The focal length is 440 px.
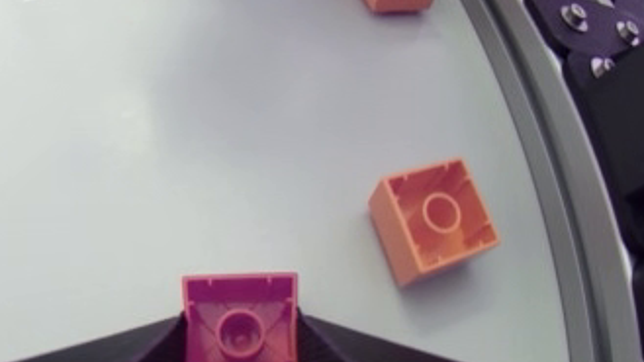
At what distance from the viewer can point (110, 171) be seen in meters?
0.147

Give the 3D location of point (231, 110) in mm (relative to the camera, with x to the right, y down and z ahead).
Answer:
(-34, -27, 166)

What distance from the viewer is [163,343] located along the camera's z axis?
3.11 inches

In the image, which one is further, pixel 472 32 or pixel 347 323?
pixel 472 32

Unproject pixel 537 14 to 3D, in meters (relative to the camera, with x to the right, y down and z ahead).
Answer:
(0.092, -0.069, 0.161)

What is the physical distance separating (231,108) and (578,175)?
134 mm

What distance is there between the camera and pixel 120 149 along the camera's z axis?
0.151 metres

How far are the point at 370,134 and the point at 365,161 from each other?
0.50 inches

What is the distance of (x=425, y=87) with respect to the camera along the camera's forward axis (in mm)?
187

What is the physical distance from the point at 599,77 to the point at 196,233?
15.2 cm

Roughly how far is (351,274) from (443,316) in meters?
0.035

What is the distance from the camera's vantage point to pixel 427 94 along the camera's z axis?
0.185 metres

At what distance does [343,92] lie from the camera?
178mm

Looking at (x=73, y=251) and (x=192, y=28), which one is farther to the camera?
(x=192, y=28)

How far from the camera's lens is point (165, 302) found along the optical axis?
0.130 meters

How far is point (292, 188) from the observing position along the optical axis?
15.5cm

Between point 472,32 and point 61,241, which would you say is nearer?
point 61,241

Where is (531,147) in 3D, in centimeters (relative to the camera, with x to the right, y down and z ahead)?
(9.1, -1.5, 17.6)

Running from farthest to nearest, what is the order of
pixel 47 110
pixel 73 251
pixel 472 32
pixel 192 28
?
1. pixel 472 32
2. pixel 192 28
3. pixel 47 110
4. pixel 73 251

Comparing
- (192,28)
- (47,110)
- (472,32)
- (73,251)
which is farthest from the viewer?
(472,32)

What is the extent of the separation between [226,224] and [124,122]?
0.058 m

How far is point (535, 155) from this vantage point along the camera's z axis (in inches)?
6.82

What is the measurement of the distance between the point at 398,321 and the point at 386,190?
0.143ft
